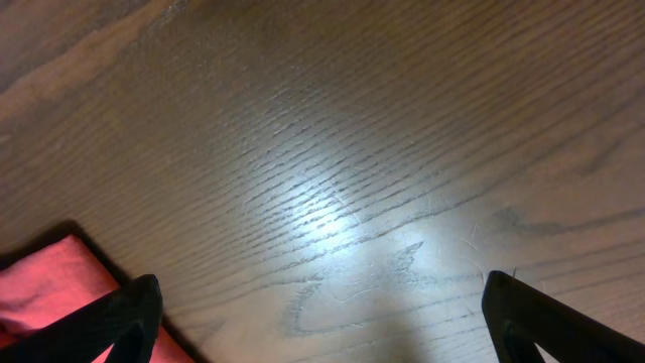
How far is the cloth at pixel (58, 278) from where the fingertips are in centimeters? ~22.4 cm
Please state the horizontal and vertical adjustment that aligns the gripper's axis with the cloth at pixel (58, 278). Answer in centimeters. 18.1 cm to the left; 8.4 cm down
